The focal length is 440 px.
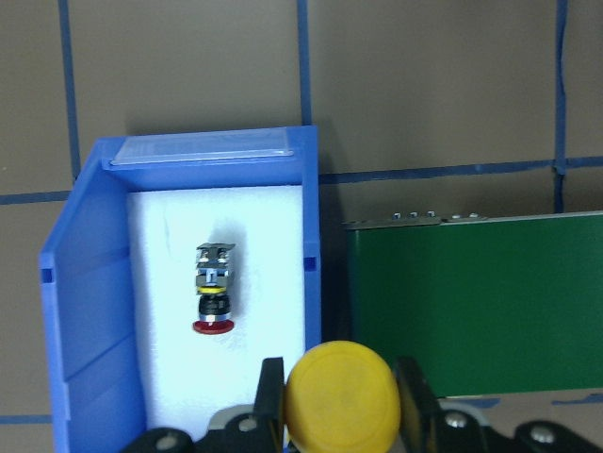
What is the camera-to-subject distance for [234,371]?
1.392ft

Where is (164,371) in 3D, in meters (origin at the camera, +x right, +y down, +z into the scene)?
(-0.136, 0.139, 0.426)

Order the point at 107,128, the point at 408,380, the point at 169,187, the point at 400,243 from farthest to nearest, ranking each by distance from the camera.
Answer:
the point at 107,128, the point at 169,187, the point at 400,243, the point at 408,380

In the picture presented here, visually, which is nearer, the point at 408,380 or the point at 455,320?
the point at 408,380

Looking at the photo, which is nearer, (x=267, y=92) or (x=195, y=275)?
(x=195, y=275)

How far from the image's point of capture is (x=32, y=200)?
455 millimetres

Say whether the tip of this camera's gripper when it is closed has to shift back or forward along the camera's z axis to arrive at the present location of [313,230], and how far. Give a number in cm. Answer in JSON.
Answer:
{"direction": "forward", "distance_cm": 15.1}

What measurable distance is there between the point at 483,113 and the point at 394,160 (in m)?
0.10

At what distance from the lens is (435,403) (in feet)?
0.41

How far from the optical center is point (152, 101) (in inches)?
17.35

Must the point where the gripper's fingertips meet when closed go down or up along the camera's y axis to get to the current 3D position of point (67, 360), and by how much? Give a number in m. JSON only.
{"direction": "down", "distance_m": 0.041}

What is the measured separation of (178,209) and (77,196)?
91 mm

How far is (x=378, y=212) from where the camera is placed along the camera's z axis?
43.9 centimetres

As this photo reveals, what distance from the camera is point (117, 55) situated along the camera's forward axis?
0.44m

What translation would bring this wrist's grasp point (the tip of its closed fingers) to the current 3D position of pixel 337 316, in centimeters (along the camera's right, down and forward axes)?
(2.2, 3.3, 28.8)

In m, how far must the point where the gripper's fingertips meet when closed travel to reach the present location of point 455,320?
0.24

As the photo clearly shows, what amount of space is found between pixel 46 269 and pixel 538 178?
43.9 centimetres

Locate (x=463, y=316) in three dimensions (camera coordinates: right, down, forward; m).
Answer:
(0.135, 0.075, 0.370)

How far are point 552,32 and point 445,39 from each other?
0.10m

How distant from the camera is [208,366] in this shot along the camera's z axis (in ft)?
1.39

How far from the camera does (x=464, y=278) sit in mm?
368

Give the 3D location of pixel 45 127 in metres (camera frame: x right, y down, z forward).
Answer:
(-0.265, -0.103, 0.448)

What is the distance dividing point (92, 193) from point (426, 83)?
32.2 cm

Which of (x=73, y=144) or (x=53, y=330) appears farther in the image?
(x=73, y=144)

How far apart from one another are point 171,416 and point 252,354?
102 mm

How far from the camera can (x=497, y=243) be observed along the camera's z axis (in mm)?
365

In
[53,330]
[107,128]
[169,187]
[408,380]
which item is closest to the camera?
[408,380]
